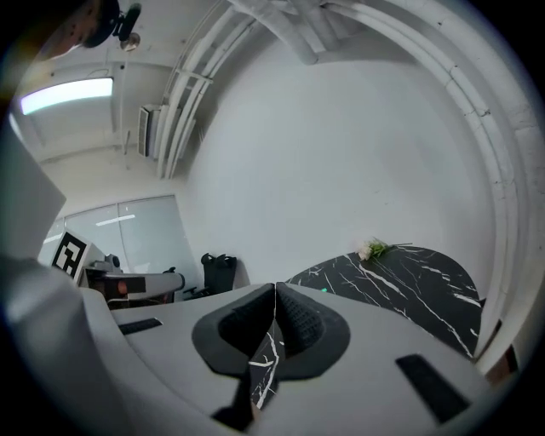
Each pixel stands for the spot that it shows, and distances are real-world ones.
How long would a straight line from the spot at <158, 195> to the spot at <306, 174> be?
279.7 cm
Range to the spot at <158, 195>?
205.2 cm
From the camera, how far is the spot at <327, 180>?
76.9 cm
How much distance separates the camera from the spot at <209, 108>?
148.6 cm
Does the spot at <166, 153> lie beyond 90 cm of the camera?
Yes
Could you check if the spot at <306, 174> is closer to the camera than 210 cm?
Yes
